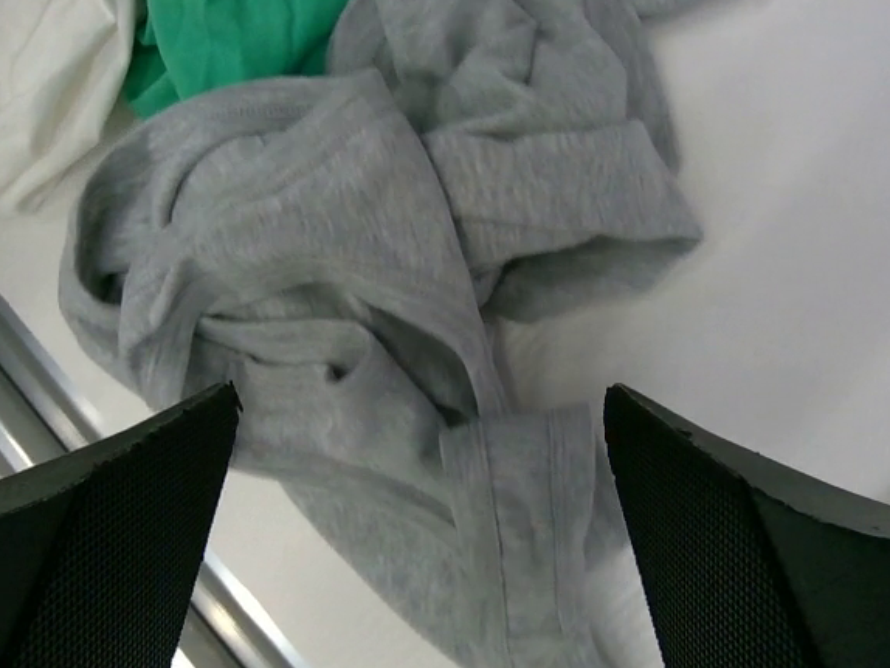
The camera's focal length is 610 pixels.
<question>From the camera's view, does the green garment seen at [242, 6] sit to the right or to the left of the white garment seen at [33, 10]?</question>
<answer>right</answer>
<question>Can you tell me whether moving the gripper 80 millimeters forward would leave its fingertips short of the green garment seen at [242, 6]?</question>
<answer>yes</answer>
